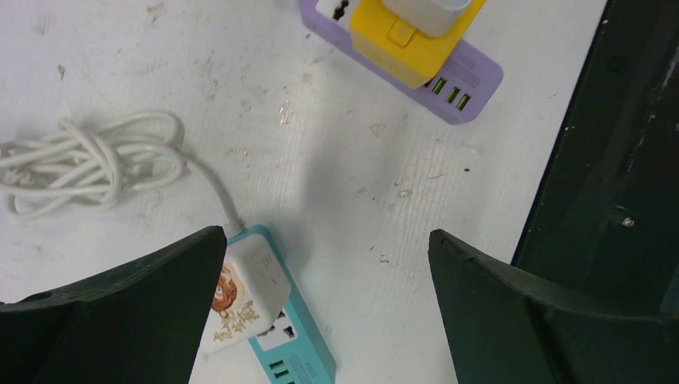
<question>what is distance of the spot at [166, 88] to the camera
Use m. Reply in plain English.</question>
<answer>The range from the camera to the spot at [166, 88] is 0.291 metres.</answer>
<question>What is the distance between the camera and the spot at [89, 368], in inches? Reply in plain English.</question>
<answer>In camera coordinates, the spot at [89, 368] has a depth of 2.8 inches.</answer>
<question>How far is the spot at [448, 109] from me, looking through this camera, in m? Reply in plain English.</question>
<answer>The distance from the camera to the spot at [448, 109] is 0.260 metres.</answer>
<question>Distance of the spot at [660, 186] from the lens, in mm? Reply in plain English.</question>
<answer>Measured from the camera, the spot at [660, 186] is 288 millimetres away.</answer>
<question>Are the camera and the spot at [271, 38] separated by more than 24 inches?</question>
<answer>No.</answer>
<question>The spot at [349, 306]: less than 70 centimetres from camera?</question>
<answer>Yes.</answer>
